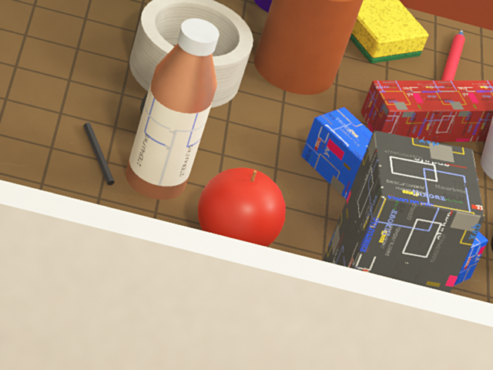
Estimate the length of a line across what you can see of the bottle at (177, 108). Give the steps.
True size ≈ 5.0 cm
Edges: (146, 99), (207, 118)
Apparent size = √((207 − 146)² + (118 − 99)²) = 64 px
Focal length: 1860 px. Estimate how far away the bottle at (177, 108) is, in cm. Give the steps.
Distance = focal length × true size ÷ apparent size = 1860 × 5.0 ÷ 64 = 145.3 cm
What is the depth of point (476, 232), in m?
1.28
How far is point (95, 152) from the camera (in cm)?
152.8
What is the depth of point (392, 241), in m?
1.29
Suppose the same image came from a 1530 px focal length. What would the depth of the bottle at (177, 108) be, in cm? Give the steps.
Distance = focal length × true size ÷ apparent size = 1530 × 5.0 ÷ 64 = 119.5 cm
